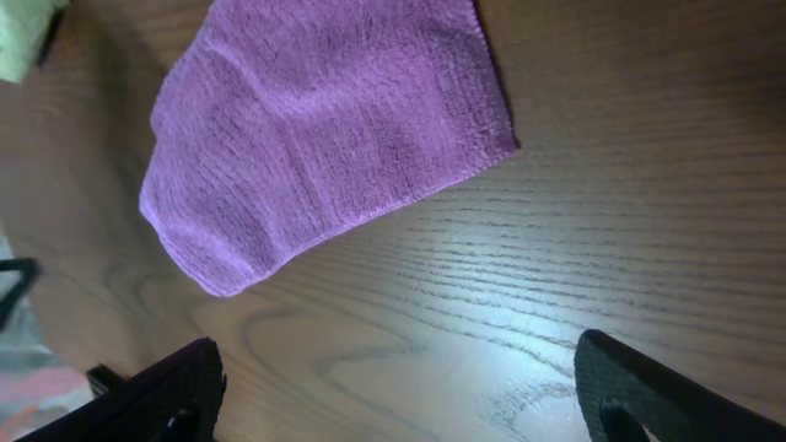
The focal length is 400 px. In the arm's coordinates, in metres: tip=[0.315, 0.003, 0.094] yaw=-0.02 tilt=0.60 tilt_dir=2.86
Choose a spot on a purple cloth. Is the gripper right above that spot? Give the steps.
Purple cloth: pixel (332, 112)
Spot straight below the gripper: (523, 240)
Gap right in the image ≈ -0.109 m
Gap up in the image ≈ 0.055 m
Image right, in the arm's axes = (cos(yaw), sin(yaw)) = (cos(-0.02), sin(-0.02)) = (1.000, -0.020)
Image up, in the arm's axes = (-sin(yaw), cos(yaw)) = (0.020, 1.000)
Move = gap right · image right + gap up · image up = -0.109 · (1.000, -0.020) + 0.055 · (0.020, 1.000) = (-0.108, 0.057) m
Target = tip + move = (0.315, 0.003) + (-0.108, 0.057) = (0.207, 0.060) m
Distance to move = √((-0.108)² + 0.057²) = 0.122 m
Lined up (within 0.02 m)? 0.122 ≥ 0.02, so no
